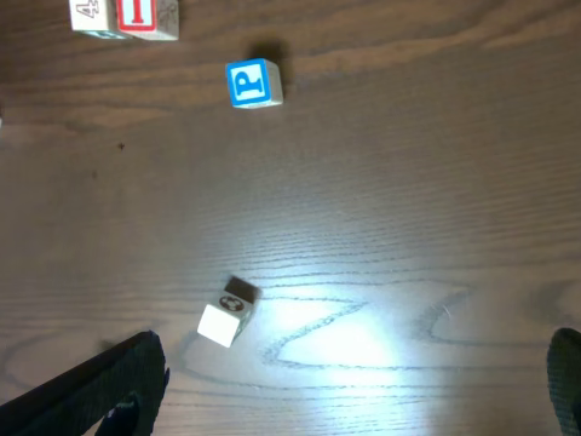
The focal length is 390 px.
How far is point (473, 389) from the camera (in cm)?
33.4
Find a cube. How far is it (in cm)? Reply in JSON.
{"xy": [252, 74], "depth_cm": 27.5}
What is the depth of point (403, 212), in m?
0.311
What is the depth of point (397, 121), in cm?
29.7
